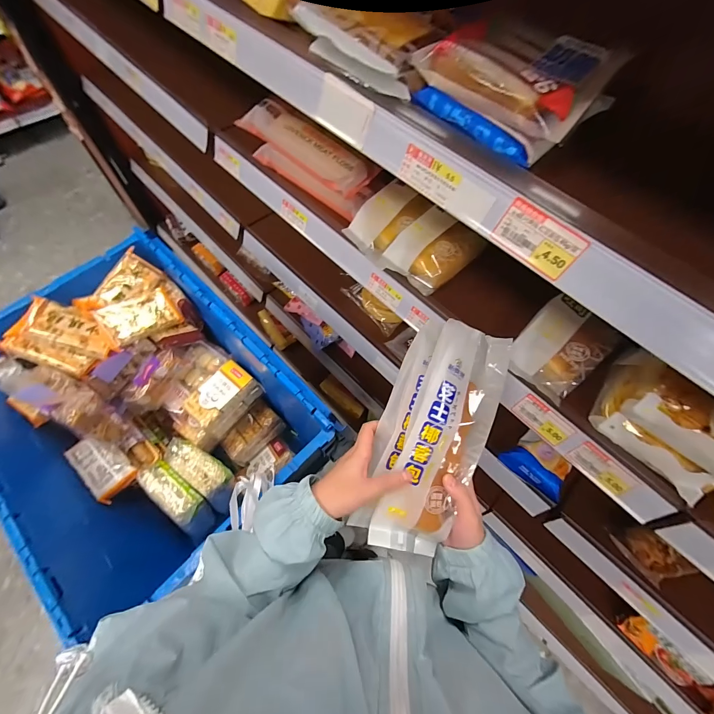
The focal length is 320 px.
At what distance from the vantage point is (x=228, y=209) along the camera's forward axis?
0.833m

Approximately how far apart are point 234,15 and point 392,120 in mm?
263

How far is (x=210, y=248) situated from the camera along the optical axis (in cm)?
122.2

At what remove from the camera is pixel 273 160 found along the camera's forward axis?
0.538 meters

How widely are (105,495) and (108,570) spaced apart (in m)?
0.123

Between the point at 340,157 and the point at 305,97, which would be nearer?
the point at 305,97

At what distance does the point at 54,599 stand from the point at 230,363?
417mm

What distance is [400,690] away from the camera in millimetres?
207

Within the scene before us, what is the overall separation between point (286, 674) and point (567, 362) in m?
0.393

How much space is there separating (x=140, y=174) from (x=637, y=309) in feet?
5.803

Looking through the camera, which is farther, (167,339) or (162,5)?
(167,339)

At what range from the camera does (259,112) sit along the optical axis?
1.587ft

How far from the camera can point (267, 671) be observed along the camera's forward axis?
200 millimetres

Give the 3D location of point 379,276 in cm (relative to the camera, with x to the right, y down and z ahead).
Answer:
(3.4, -12.2, 48.5)

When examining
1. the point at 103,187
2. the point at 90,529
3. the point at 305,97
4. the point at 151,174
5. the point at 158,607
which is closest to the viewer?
the point at 158,607

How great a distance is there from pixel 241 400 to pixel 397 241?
44.8cm

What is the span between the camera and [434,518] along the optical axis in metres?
0.340

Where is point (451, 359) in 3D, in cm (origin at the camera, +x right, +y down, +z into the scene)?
(10.1, 0.2, 34.0)

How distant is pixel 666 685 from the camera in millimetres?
707

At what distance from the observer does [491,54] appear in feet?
0.849

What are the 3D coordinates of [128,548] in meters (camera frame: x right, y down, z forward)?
(-0.415, 0.348, 0.580)

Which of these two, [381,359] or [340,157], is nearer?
[340,157]

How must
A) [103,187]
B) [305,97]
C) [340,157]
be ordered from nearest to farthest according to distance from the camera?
[305,97]
[340,157]
[103,187]
